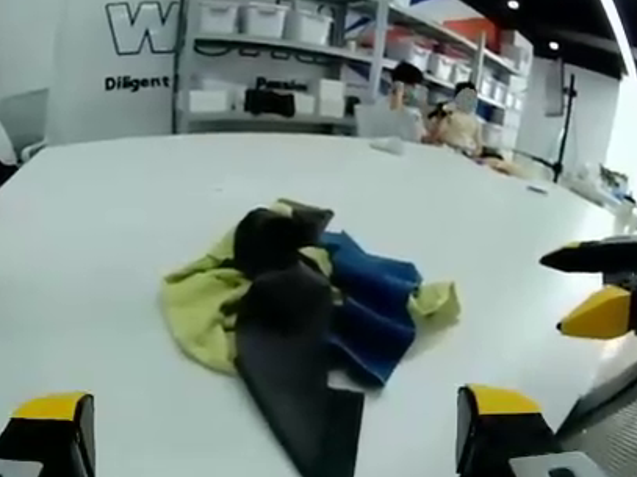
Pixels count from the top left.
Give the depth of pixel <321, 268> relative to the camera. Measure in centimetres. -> 32.7 cm
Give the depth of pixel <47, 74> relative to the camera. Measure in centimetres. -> 152.6 cm
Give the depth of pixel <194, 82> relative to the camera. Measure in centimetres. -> 206.9 cm
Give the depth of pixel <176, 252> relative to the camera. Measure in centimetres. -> 37.1 cm
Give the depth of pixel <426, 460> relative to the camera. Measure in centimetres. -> 18.5 cm
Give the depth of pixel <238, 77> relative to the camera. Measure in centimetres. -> 254.9 cm
